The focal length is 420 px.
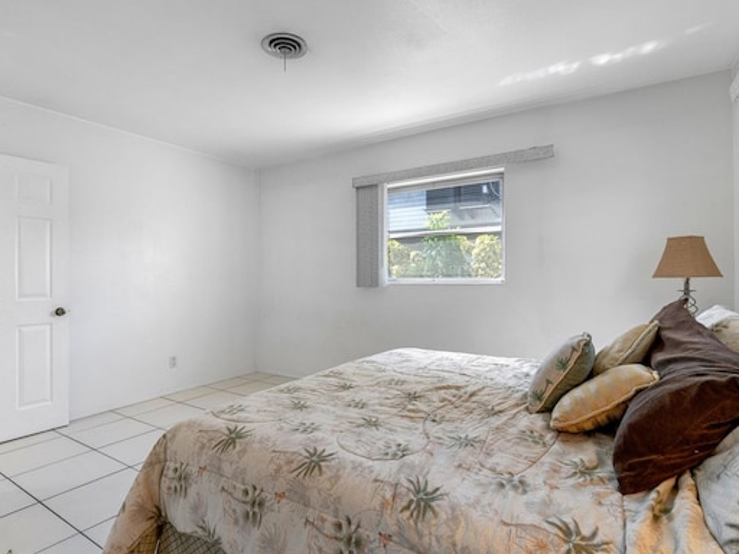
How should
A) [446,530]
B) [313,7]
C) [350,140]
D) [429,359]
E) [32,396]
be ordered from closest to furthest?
[446,530] < [313,7] < [429,359] < [32,396] < [350,140]

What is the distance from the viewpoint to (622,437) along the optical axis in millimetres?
1111

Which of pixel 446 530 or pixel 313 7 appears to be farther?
pixel 313 7

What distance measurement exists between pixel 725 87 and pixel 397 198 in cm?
254

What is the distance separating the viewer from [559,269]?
11.0 ft

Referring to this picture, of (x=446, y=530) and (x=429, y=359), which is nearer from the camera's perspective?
(x=446, y=530)

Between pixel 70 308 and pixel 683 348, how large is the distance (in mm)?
4041

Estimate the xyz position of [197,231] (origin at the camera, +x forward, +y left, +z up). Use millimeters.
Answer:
(4518, 1856, 489)

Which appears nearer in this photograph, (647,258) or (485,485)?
(485,485)

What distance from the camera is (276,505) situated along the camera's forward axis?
125 centimetres

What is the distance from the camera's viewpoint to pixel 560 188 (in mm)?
3333

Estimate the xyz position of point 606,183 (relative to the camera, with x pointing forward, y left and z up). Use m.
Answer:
(3.18, -1.75, 0.69)

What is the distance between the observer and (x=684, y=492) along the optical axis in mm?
989

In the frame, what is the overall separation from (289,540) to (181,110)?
3.27 m

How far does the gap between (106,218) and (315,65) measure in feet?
7.89

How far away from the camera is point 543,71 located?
9.30 feet

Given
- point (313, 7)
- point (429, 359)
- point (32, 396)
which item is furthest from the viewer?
point (32, 396)

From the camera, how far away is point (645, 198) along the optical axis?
3048 millimetres

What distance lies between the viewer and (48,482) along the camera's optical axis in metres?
2.40

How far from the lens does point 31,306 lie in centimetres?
318

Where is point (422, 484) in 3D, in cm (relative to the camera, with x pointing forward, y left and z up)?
(114, -14, -56)

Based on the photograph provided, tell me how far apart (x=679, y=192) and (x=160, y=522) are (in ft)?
11.6

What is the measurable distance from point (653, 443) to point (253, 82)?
296 cm
